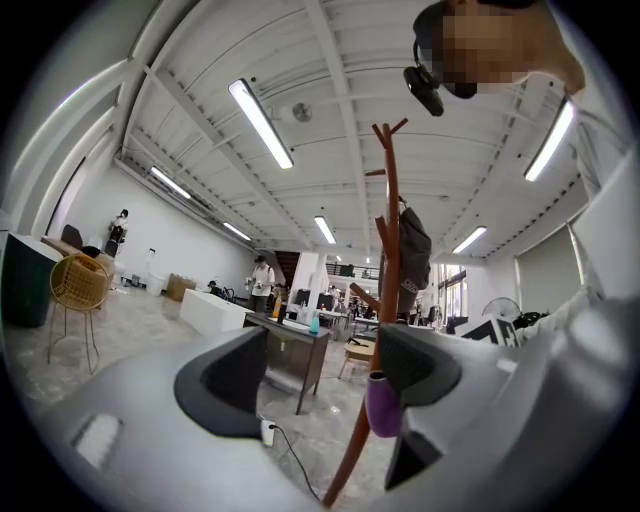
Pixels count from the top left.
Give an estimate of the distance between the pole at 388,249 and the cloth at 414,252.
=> About 58 mm
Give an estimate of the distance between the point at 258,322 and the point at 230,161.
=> About 2325 mm
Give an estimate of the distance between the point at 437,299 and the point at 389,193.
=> About 5386 mm
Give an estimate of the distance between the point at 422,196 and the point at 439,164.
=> About 654 mm
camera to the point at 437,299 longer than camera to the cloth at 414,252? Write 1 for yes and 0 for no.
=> 1
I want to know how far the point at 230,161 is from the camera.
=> About 1900 mm
